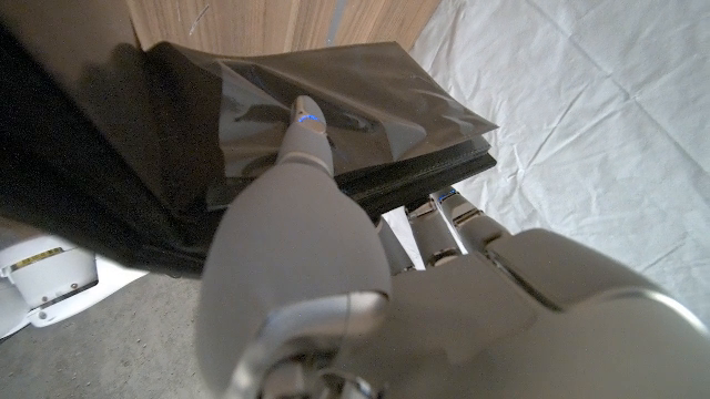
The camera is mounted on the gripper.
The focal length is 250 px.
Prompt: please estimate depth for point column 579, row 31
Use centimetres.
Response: That's 38.4 centimetres.

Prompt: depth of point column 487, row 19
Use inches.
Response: Roughly 18.1 inches.

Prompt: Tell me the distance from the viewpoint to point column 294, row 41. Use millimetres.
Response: Looks like 373 millimetres.

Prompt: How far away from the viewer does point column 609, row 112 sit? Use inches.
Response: It's 15.4 inches away.

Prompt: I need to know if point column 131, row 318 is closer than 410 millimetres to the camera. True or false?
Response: False.

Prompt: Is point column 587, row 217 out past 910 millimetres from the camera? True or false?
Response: False.

